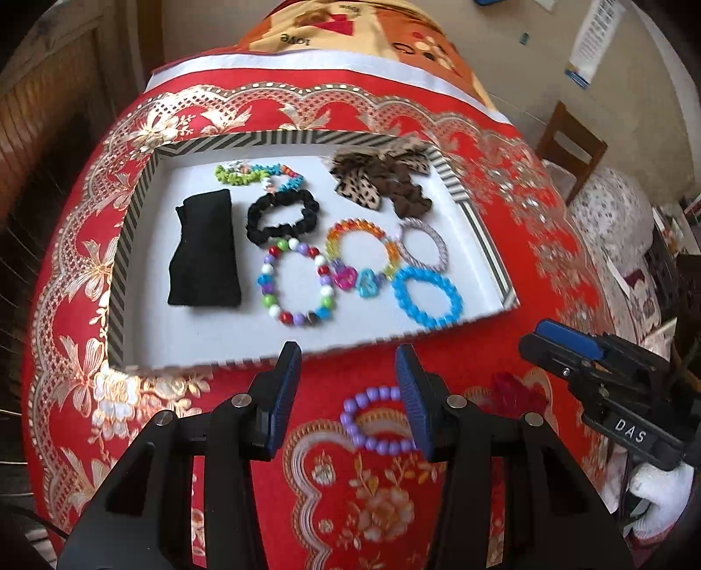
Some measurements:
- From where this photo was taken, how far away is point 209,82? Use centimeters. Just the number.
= 27.1
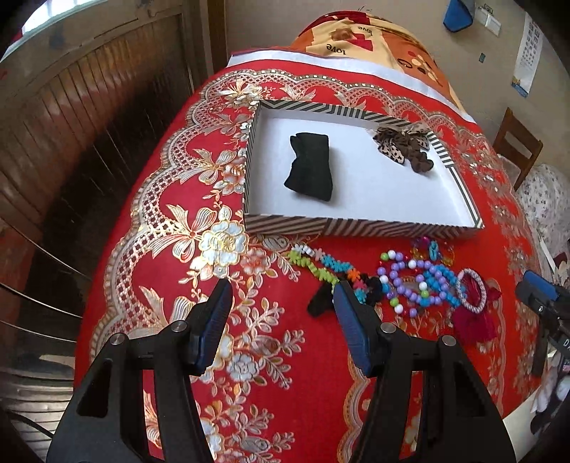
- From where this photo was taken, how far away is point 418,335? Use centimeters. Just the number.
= 18.2
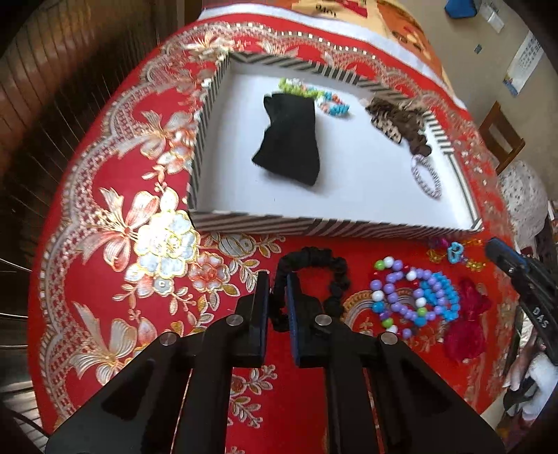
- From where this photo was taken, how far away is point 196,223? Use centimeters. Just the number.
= 13.1
